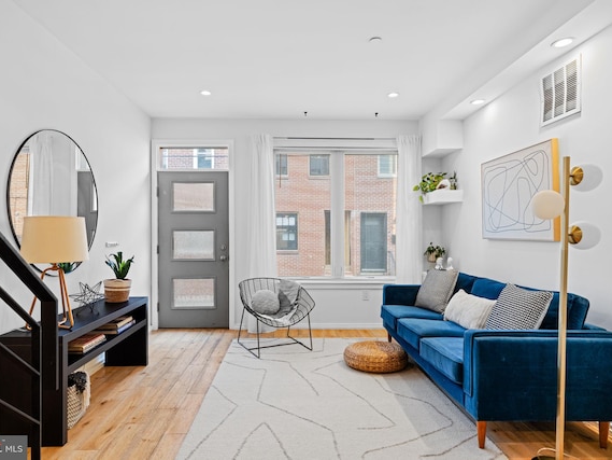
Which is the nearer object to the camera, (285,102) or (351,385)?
(351,385)

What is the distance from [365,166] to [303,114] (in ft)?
3.33

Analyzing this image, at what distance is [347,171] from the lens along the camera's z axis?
5.21 m

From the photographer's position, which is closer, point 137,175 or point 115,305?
point 115,305

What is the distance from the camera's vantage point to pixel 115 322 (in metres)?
3.12

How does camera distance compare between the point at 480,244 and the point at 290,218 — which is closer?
the point at 480,244

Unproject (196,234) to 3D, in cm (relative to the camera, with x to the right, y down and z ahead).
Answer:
(-135, 5, 504)

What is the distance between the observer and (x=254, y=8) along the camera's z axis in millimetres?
2577

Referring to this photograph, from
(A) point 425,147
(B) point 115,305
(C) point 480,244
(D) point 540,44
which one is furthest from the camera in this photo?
(A) point 425,147

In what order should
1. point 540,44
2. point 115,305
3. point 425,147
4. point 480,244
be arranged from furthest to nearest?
1. point 425,147
2. point 480,244
3. point 115,305
4. point 540,44

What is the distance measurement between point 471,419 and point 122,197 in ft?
11.8

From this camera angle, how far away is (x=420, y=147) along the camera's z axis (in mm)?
5076

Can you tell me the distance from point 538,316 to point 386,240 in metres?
2.74

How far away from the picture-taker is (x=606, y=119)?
252cm

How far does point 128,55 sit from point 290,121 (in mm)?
2209

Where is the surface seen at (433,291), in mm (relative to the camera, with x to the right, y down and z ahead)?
(1231, 590, 3994)

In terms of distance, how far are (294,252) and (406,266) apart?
1375 mm

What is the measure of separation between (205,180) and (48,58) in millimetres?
2352

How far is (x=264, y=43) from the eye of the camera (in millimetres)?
3056

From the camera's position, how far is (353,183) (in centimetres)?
521

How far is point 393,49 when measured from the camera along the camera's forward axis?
125 inches

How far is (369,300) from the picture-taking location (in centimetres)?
511

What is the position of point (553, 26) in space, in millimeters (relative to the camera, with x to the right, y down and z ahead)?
(1513, -1244, 2554)
